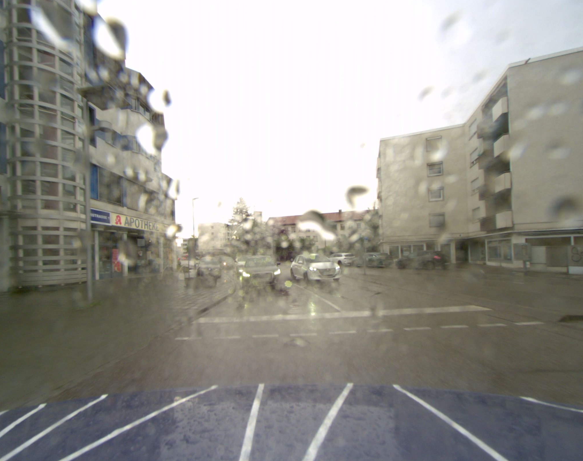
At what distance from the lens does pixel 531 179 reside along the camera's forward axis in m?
20.7

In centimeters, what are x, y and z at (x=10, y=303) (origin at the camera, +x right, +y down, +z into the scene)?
(-955, 245, 764)

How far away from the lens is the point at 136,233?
18203 mm

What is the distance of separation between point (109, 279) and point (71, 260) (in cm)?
571

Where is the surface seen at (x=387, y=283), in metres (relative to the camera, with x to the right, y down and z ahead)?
(4.02, 2.33, 11.72)

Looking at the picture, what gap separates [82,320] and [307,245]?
45.2 metres

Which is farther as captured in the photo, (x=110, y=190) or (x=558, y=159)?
(x=558, y=159)

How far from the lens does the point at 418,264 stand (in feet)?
71.1

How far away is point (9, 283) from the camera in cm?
932

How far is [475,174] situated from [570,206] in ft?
29.2

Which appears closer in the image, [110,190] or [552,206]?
[110,190]

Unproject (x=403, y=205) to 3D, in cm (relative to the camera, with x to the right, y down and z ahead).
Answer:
(1219, -261, 3136)

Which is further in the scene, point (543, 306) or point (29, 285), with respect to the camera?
point (29, 285)

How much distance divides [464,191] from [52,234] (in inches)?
1353

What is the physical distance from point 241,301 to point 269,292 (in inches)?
90.0

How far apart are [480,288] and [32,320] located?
49.8 ft

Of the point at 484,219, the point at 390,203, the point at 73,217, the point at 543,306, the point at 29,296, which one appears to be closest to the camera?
the point at 543,306

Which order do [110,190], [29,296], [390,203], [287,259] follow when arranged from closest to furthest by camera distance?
[29,296], [110,190], [390,203], [287,259]

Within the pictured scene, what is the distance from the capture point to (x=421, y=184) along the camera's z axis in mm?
31029

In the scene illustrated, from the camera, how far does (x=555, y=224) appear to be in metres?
20.2

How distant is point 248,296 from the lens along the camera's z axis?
1052 centimetres

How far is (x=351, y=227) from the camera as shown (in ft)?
221

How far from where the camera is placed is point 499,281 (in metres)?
14.2
